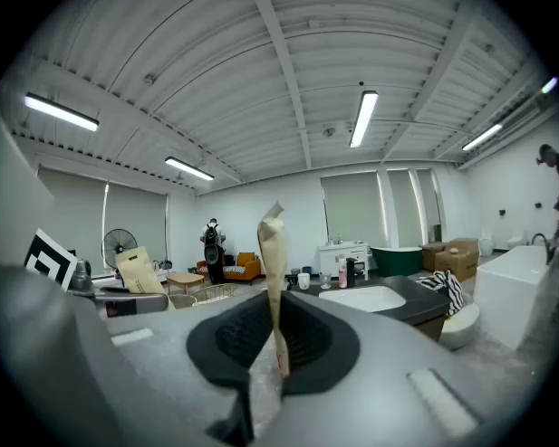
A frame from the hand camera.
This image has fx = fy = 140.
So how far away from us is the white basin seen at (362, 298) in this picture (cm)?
Depth: 66.9 cm.
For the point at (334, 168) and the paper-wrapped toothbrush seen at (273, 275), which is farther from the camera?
The point at (334, 168) is the farther one.
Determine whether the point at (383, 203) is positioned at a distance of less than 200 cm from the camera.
no
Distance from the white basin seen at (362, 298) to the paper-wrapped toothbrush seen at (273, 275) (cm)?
Somewhere around 85.0 cm.
